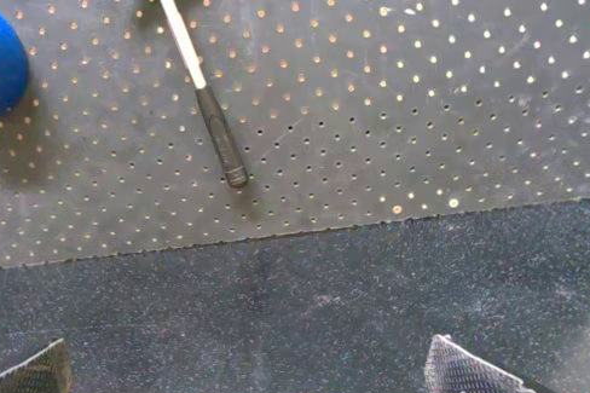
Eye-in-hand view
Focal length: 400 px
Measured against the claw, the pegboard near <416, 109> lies right.
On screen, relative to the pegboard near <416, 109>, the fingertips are lower.
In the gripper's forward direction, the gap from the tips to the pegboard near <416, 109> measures 26.0 centimetres.
